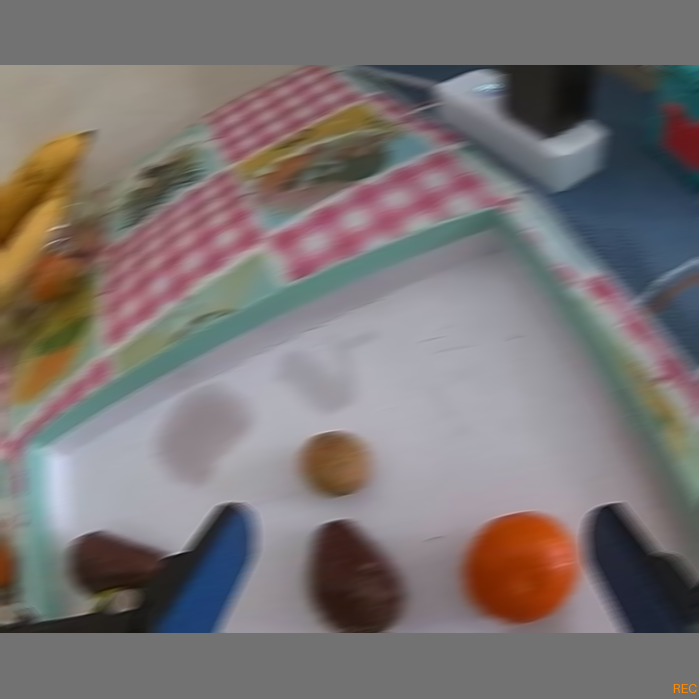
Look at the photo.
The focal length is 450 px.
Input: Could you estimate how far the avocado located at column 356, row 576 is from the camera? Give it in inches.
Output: 5.1 inches.
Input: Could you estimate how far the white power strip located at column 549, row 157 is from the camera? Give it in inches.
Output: 8.4 inches.
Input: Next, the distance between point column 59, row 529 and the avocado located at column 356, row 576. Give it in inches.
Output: 7.4 inches.
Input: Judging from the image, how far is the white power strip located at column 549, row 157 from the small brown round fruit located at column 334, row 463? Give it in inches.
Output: 7.7 inches.
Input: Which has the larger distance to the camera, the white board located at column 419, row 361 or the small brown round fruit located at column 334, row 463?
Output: The white board.
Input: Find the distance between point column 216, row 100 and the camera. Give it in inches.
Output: 15.2 inches.
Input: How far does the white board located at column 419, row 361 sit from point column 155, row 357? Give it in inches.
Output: 5.0 inches.
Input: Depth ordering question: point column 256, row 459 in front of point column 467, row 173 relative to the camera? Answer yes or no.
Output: Yes.
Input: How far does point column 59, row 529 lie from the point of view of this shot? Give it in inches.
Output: 7.9 inches.
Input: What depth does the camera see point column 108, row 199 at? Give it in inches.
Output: 14.6 inches.
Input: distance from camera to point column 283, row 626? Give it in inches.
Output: 6.1 inches.
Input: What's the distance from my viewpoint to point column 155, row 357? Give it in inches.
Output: 8.0 inches.
